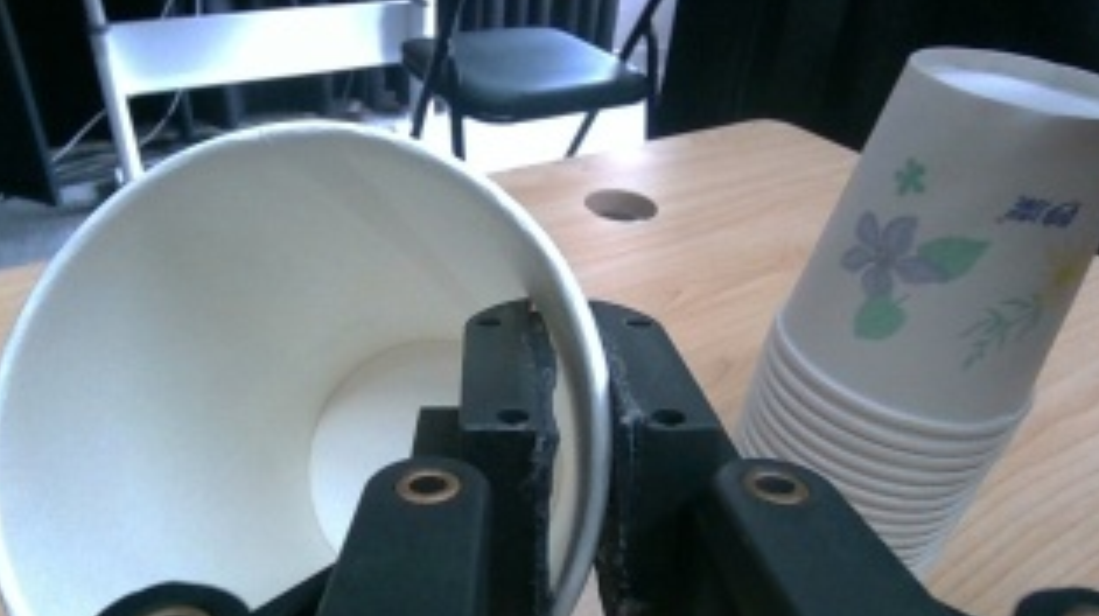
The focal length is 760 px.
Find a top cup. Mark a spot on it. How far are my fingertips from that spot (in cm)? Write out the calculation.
Where the fingertips would meet: pixel (551, 394), depth ≈ 11.4 cm
Top cup: pixel (932, 299), depth ≈ 18.4 cm
Ahead = object depth - fingertip depth = 18.4 - 11.4 = 7.0 cm
Right of the fingertips ≈ 9.9 cm
Down from the fingertips ≈ -1.8 cm
Distance = sqrt(ahead^2 + right^2 + down^2) = sqrt(7.0^2 + 9.9^2 + (-1.8)^2) = 12.3 cm
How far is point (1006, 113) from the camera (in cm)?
16.2
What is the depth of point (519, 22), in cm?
236.2
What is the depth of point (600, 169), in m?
0.575
